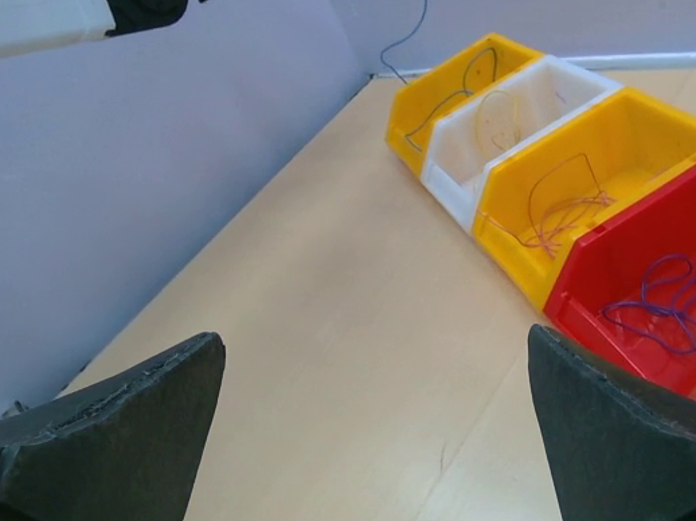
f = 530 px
The gap from the gripper tips to the yellow bin @ x=633, y=143 is around 416 millimetres.
